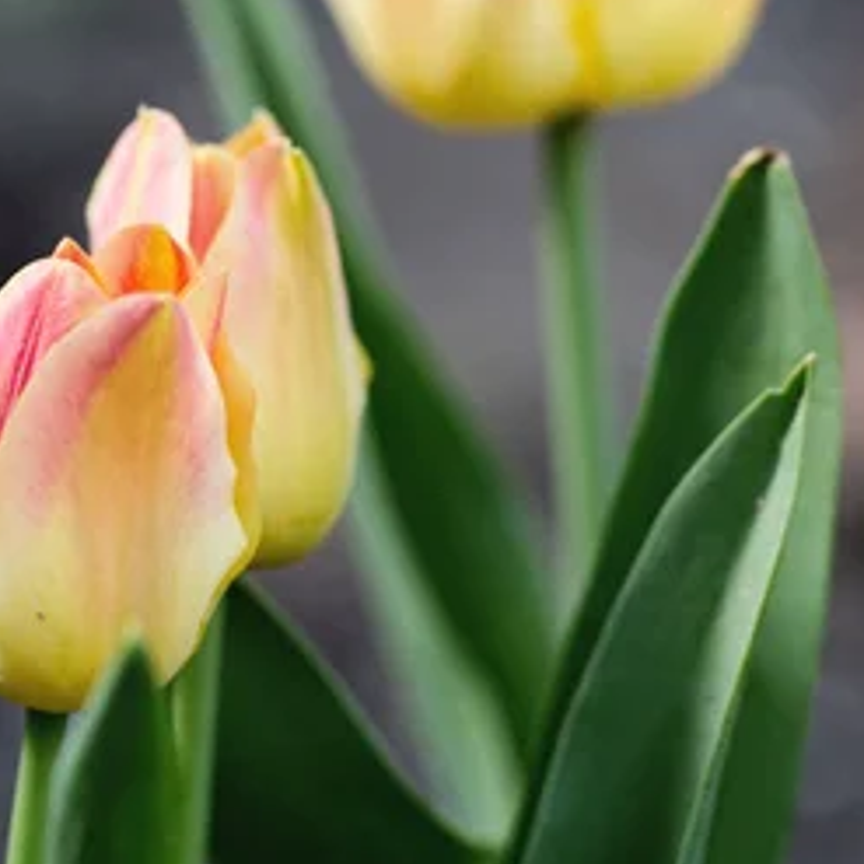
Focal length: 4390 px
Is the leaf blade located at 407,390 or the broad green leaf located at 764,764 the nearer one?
The broad green leaf
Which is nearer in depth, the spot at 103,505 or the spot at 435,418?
The spot at 103,505
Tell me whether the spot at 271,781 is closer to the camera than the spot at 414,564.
Yes
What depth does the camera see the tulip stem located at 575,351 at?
57.2 centimetres
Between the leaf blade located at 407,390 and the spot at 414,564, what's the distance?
2.4 centimetres
